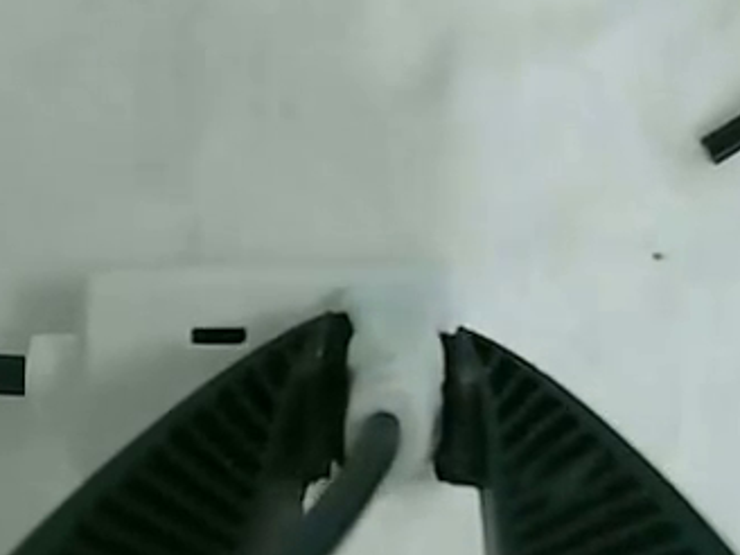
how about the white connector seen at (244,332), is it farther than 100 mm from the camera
yes

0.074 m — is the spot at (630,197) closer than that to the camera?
no

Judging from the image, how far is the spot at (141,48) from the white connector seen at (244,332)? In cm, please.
approximately 3.9 cm

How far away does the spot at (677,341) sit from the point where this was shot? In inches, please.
approximately 5.4 in

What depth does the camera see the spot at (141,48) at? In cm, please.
approximately 13.3 cm

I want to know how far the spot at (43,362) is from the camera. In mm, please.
approximately 135 mm

